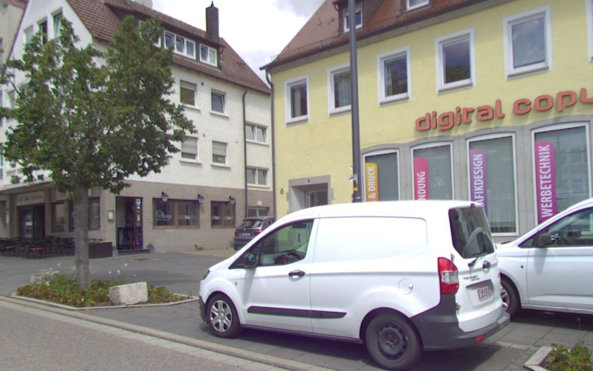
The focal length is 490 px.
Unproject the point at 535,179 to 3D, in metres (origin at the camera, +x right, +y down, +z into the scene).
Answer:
(6.41, -0.15, 13.27)

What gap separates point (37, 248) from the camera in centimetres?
2445

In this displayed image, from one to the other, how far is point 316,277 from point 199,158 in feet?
66.1

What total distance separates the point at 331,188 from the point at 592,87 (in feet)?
27.3

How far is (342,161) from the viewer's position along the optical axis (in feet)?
56.6

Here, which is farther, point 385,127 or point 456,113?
point 385,127

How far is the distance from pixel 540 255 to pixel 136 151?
7840 millimetres

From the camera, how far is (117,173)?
10.8 meters

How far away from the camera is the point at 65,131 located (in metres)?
9.84

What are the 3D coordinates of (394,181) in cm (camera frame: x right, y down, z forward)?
(320, -12, 1605)

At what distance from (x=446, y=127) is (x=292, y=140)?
20.0 feet

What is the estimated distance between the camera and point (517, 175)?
535 inches

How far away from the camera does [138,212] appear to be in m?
21.9

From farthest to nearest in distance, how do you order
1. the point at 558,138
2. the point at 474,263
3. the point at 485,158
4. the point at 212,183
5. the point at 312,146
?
the point at 212,183 → the point at 312,146 → the point at 485,158 → the point at 558,138 → the point at 474,263

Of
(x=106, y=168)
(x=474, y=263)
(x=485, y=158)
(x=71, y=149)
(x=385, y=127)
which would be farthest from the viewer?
(x=385, y=127)

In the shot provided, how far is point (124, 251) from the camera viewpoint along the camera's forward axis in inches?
892

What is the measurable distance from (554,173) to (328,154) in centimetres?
737

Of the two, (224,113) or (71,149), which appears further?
(224,113)

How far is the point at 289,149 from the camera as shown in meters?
18.9

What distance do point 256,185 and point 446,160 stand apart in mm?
14761

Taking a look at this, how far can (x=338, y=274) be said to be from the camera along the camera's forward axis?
5.29 meters

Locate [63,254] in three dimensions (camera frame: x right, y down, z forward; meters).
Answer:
(-10.57, 3.05, 22.39)

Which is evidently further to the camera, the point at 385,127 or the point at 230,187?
the point at 230,187
